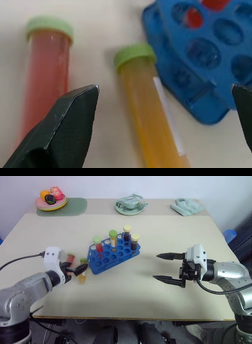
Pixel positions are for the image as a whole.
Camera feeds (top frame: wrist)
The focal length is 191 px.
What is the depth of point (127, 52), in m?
0.15
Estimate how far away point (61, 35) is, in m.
0.14
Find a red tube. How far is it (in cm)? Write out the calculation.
Pixel: (44, 79)
Endpoints: (27, 80), (68, 83)
Span in the image = √((68 - 27)² + (83 - 80)²) = 41 px
Actual span ≈ 2.7 cm
Distance = focal length · actual span / span in the image = 191 · 2.7 / 41 = 12.6 cm
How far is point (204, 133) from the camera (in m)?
0.16
